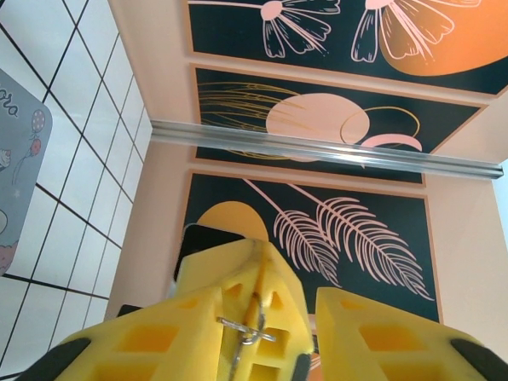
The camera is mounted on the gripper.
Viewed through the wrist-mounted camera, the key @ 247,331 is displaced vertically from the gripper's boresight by 0.7 in down.
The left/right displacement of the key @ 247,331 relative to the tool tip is 0.3 in to the left.
